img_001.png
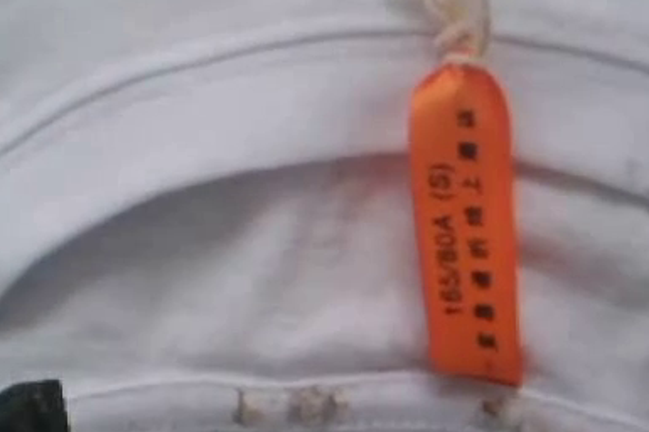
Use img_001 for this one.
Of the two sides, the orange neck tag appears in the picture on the right.
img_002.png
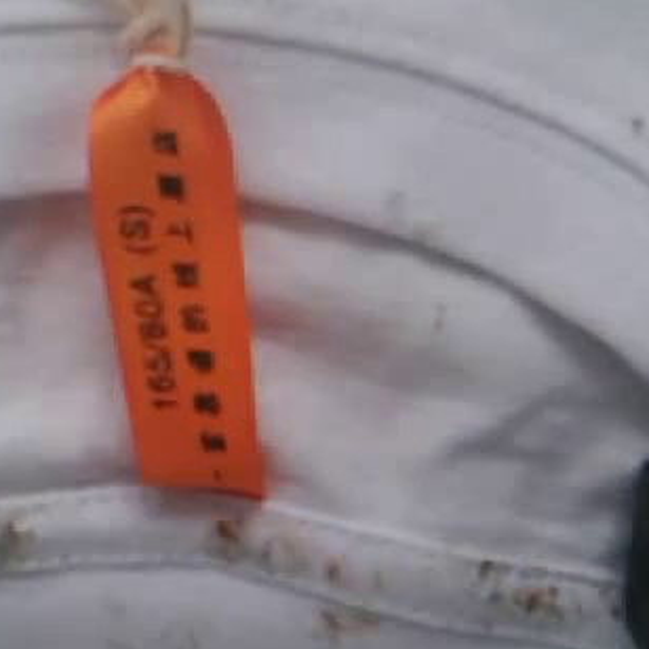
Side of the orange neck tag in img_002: left.
